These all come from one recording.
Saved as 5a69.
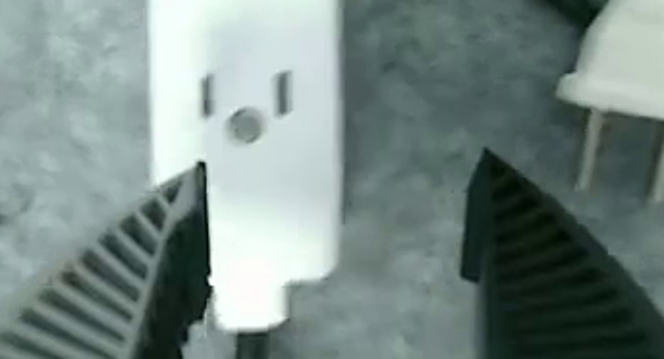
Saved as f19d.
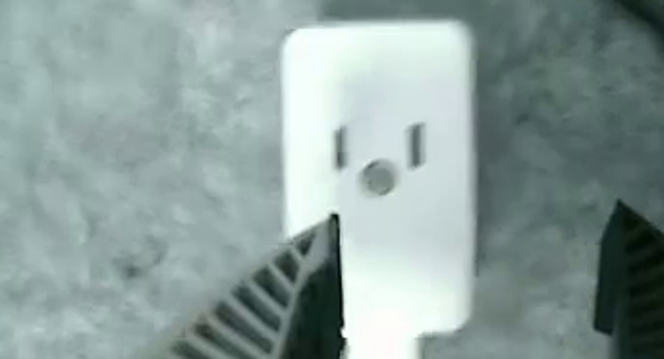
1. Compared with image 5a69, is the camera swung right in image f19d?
no
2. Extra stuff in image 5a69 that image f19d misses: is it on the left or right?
right
